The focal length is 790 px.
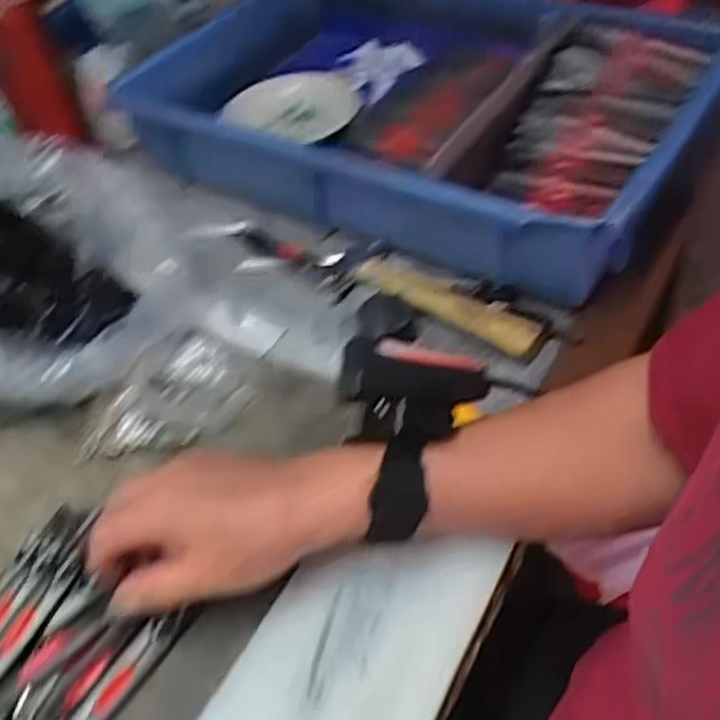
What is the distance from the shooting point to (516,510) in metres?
0.384

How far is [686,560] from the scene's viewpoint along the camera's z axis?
10.57 inches

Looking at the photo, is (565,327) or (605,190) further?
(605,190)

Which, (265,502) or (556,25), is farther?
(556,25)

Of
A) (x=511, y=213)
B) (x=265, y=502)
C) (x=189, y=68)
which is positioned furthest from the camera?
(x=189, y=68)

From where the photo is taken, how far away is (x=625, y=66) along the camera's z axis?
2.030 feet

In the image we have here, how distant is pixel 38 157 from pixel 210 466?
0.945 feet

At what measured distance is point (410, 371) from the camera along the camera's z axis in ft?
1.275

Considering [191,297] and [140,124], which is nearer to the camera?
[191,297]

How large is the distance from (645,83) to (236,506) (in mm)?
470

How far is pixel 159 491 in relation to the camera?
370mm

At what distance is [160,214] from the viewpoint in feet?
1.947

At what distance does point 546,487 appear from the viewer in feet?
1.251

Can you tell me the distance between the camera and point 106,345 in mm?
484

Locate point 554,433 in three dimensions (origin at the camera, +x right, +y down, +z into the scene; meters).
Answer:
(0.095, 0.036, 0.387)

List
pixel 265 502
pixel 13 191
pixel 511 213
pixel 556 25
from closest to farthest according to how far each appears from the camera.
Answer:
pixel 265 502 < pixel 511 213 < pixel 13 191 < pixel 556 25

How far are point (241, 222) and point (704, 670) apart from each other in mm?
481

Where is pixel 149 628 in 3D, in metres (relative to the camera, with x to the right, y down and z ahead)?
(-0.104, 0.132, 0.392)

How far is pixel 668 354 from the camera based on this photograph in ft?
1.160

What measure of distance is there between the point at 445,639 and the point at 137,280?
33.5 centimetres

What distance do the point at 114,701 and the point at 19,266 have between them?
293 mm

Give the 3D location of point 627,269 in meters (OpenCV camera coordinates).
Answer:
(0.178, -0.061, 0.523)

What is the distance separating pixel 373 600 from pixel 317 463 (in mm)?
73
